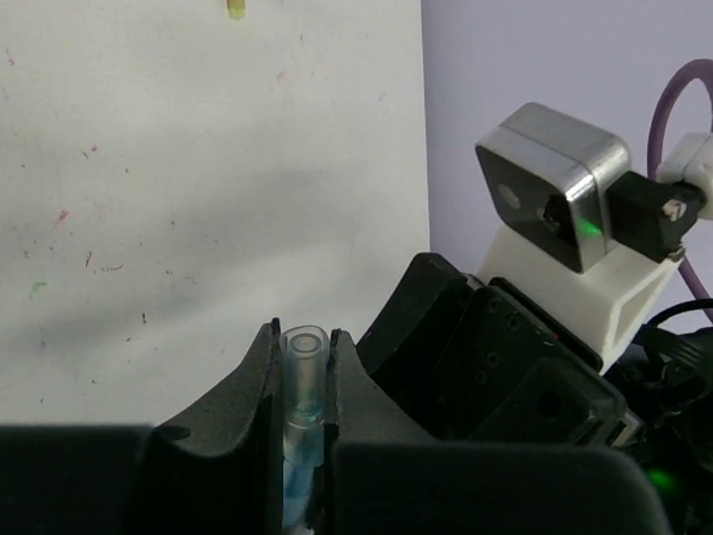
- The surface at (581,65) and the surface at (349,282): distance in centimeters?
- around 39.5 centimetres
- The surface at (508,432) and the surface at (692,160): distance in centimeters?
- around 9.0 centimetres
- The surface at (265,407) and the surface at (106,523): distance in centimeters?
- around 5.7 centimetres
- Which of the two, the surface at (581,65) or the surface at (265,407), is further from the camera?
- the surface at (581,65)
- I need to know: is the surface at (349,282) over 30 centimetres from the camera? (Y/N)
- Y
